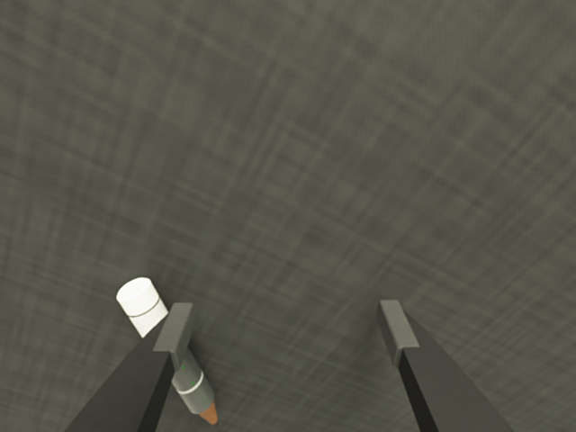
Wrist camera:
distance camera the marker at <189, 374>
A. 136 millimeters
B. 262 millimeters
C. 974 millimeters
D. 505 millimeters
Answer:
A
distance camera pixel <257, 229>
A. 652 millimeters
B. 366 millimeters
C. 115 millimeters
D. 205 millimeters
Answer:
C
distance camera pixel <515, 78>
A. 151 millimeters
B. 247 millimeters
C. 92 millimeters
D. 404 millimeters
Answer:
C
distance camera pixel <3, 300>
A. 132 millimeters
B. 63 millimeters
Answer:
A
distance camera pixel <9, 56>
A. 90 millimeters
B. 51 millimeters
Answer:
A
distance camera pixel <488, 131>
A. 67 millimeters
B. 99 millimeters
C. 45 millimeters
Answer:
B
